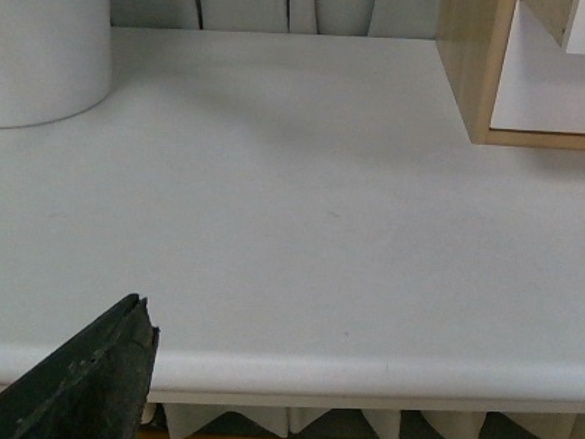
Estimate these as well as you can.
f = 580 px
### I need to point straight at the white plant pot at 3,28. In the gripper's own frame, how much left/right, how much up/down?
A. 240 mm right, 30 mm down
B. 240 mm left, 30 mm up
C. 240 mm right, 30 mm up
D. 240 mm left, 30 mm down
D

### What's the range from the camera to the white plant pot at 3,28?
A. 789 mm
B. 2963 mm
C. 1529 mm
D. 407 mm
D

